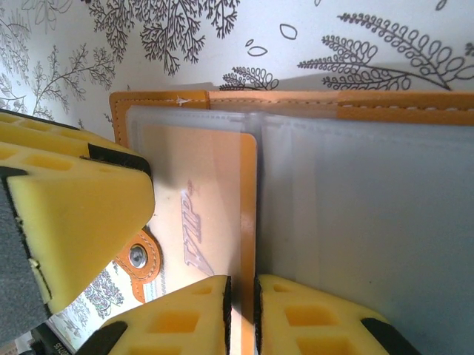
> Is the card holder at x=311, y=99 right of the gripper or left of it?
Right.
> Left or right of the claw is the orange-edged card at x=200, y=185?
Left.
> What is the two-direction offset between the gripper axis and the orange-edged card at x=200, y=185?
Left 1.4 cm / up 3.0 cm.
